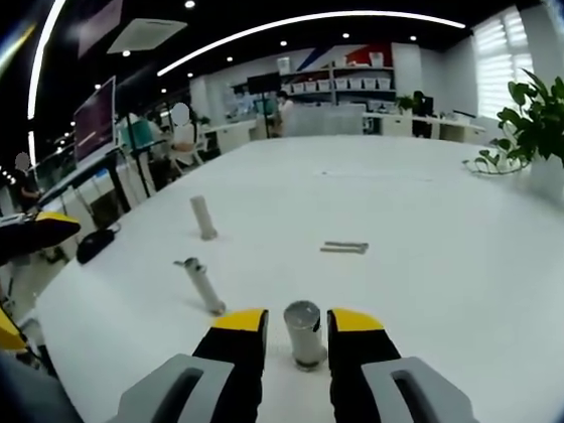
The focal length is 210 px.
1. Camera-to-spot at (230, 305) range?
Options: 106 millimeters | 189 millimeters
189 millimeters
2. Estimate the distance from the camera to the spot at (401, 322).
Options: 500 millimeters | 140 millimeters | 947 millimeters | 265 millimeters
140 millimeters
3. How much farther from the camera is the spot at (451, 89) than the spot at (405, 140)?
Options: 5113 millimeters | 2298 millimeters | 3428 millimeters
2298 millimeters
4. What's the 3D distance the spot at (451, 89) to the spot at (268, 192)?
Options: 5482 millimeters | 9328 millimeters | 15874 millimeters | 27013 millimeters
5482 millimeters
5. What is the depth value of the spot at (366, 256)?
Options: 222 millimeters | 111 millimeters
222 millimeters
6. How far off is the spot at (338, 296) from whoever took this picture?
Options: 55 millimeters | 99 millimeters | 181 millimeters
181 millimeters
